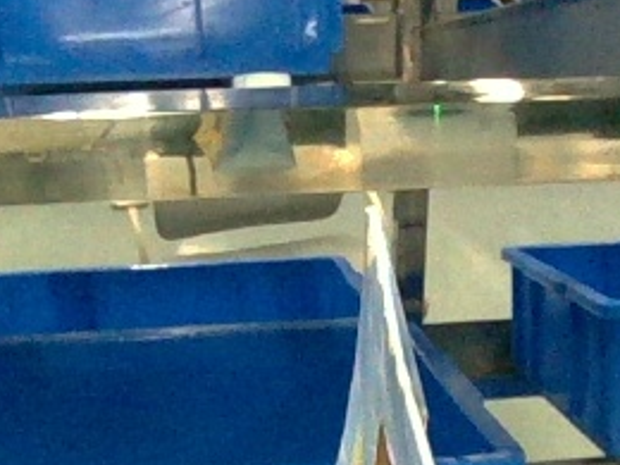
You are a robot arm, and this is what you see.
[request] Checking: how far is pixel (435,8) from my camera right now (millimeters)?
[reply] ~1131 millimeters
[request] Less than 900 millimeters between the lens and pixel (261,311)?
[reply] no
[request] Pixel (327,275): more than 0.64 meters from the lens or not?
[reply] yes
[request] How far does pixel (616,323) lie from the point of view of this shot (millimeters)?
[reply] ~949 millimeters
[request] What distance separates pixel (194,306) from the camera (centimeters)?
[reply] ~117.6 centimeters
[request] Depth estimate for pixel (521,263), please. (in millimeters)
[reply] ~1186 millimeters
